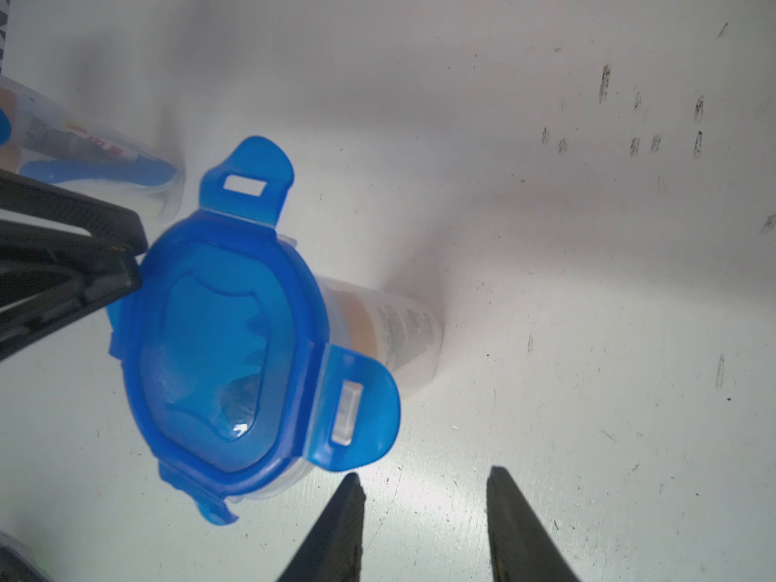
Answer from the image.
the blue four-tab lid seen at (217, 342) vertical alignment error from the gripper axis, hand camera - 2.9 cm up.
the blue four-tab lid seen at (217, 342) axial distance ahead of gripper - 2.8 cm.
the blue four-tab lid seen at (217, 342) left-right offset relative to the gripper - 6.4 cm left.
